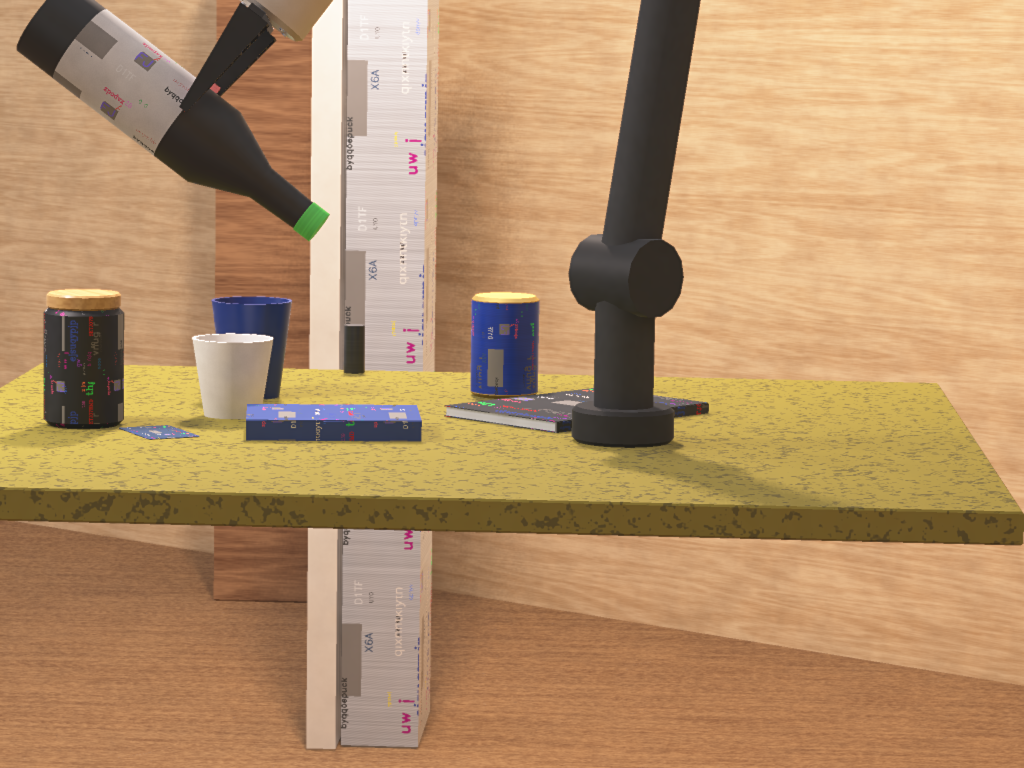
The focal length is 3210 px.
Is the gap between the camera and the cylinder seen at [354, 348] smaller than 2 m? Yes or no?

no

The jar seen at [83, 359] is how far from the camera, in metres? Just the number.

3.19

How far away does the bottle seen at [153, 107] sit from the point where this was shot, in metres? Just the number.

2.74

